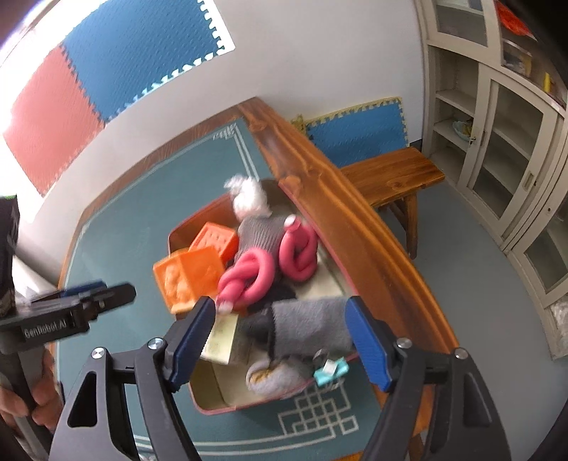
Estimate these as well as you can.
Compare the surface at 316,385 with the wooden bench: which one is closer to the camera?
surface at 316,385
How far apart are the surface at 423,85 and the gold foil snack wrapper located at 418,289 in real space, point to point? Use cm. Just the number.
not in frame
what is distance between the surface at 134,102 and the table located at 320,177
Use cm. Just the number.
78.6
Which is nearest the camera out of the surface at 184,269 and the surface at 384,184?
surface at 184,269
